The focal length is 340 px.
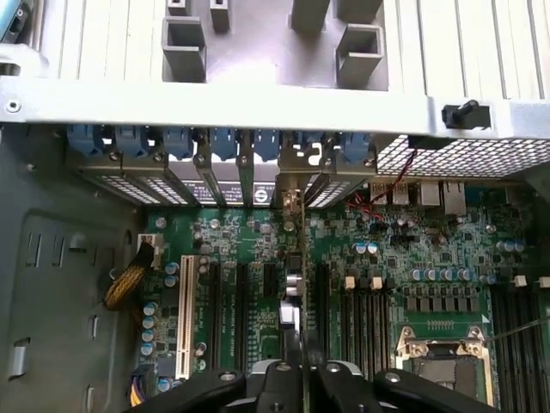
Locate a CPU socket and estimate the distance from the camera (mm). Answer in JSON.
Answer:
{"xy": [443, 357], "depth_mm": 259}

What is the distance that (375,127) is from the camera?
126 millimetres

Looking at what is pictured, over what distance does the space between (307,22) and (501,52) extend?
0.202 meters

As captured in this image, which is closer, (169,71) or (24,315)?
(24,315)

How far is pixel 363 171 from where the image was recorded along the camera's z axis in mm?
166

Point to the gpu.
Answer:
(294, 288)

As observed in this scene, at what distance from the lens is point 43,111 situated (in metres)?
0.117

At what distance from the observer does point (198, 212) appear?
267mm

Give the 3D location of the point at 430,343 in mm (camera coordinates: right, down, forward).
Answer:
(121, 104, 261)

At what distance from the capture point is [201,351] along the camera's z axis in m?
0.243

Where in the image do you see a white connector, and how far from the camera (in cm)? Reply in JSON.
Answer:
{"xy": [182, 318], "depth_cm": 24.1}

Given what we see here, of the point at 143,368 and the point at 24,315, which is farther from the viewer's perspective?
the point at 143,368

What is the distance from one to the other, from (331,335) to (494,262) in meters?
0.149

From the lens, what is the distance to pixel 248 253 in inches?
10.42

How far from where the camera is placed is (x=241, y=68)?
1.005 ft

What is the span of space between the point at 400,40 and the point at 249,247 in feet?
0.828

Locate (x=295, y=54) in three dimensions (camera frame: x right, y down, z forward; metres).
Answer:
(0.019, -0.144, 0.312)

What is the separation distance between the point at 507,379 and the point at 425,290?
0.093 m

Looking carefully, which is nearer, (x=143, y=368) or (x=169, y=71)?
(x=143, y=368)

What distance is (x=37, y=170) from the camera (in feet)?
0.454
